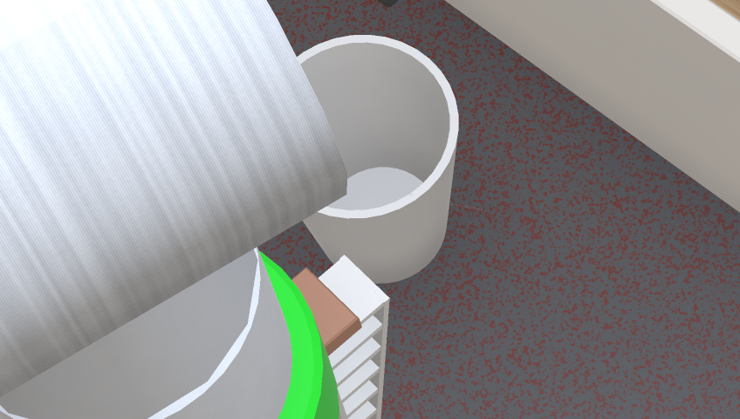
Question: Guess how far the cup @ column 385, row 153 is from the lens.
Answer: 96.6 cm

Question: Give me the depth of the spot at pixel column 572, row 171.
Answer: 97.1 cm

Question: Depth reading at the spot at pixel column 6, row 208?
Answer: 45.6 cm

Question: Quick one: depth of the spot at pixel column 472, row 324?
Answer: 95.2 cm

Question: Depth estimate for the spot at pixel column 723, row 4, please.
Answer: 97.7 cm

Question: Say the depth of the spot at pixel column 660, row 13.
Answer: 85.2 cm

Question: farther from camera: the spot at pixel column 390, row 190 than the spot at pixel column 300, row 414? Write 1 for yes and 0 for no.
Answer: 1

